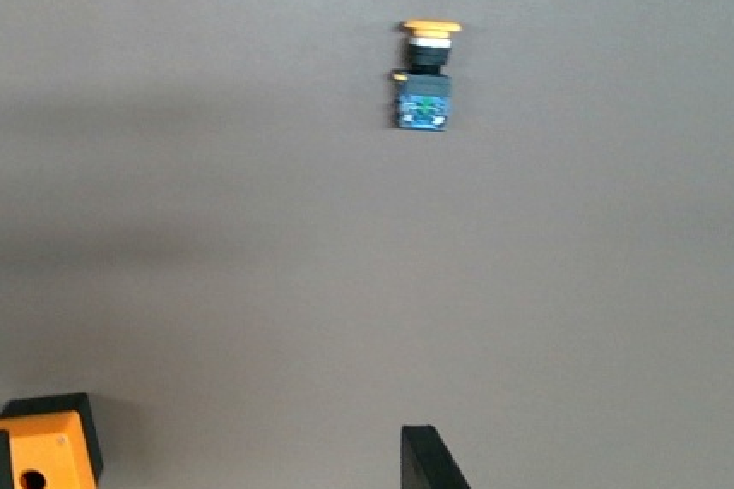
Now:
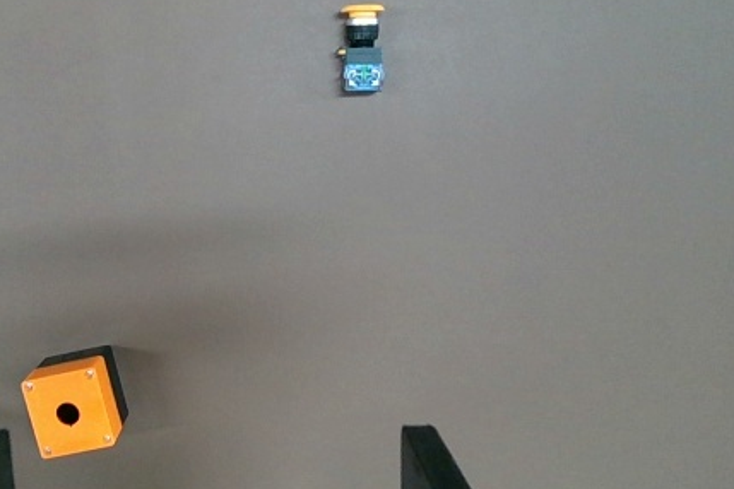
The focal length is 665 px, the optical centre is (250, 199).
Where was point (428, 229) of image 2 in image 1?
[474, 293]
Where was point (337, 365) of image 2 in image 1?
[350, 433]
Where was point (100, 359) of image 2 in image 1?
[74, 417]
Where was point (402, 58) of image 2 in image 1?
[472, 89]
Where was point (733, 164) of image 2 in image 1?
out of view
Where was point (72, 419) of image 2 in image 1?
[38, 488]
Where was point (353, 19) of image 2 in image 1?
[419, 38]
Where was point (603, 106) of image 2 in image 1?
[702, 168]
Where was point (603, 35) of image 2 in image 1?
[718, 82]
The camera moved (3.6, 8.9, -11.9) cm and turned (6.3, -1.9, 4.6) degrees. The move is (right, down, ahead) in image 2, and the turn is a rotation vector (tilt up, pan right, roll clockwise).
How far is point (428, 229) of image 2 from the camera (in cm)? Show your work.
Match in image 1: (474, 293)
Lens distortion: small
With the camera's turn undone = (474, 293) rotated by (-6.3, 1.9, -4.6) degrees = (514, 351)
Shift in y = 351 - 229 = 122 px
Pixels from centre = 351 - 199 = 152 px
Depth = (focal length · move down - pixels from centre · move ahead) / shift = (665 · 8.9 - 152 · (-11.9)) / 122 = (5918.5 - (-1808.8)) / 122 = 7727.3 / 122 = 63.3 cm
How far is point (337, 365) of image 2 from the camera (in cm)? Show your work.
Match in image 1: (350, 433)
Lens distortion: small
With the camera's turn undone = (350, 433) rotated by (-6.3, 1.9, -4.6) degrees = (400, 510)
Shift in y = 510 - 365 = 145 px
Pixels from centre = 510 - 199 = 311 px
Depth = (focal length · move down - pixels from centre · move ahead) / shift = (665 · 8.9 - 311 · (-11.9)) / 145 = (5918.5 - (-3700.9)) / 145 = 9619.4 / 145 = 66.3 cm
